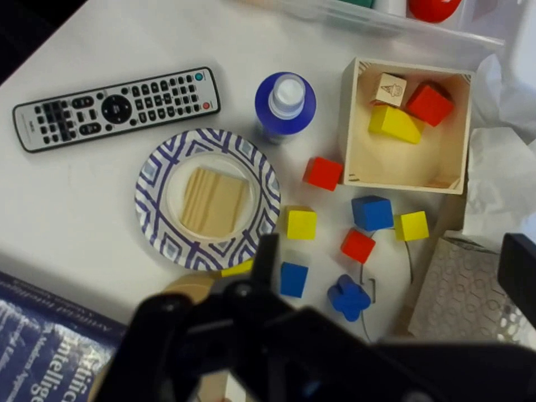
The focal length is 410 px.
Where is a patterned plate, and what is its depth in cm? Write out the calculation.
Pixel: (263, 186)
Edge pixels: (163, 255), (251, 142)
Span in the image = sqrt((251 - 163)^2 + (255 - 142)^2) = 143 px
Actual span ≈ 15.0 cm
Depth = focal length * actual span / span in the image = 410 * 15.0 / 143 = 43.0 cm
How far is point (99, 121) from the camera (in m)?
0.426
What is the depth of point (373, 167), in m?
0.498
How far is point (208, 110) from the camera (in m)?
0.442
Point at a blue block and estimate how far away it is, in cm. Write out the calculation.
Pixel: (373, 214)
Edge pixels: (369, 196), (375, 230)
Span in the image = sqrt((375 - 369)^2 + (230 - 196)^2) = 35 px
Actual span ≈ 3.9 cm
Depth = focal length * actual span / span in the image = 410 * 3.9 / 35 = 45.7 cm
